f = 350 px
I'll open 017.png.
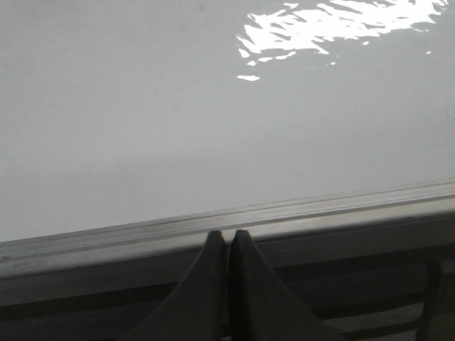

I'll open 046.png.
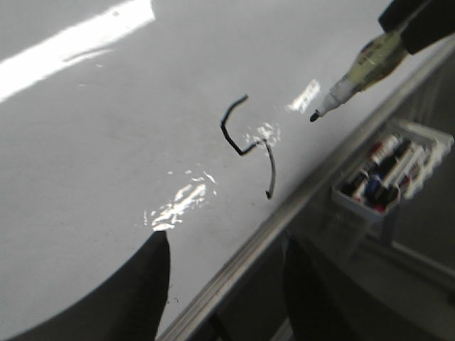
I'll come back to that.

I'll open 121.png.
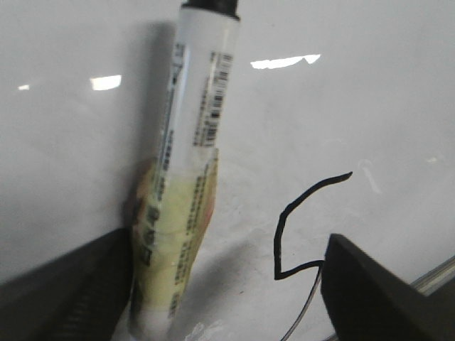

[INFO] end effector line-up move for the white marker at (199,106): 6 millimeters to the left, 54 millimeters up
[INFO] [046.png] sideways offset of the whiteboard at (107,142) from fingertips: 93 millimeters to the left
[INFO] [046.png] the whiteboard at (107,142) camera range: 281 millimeters
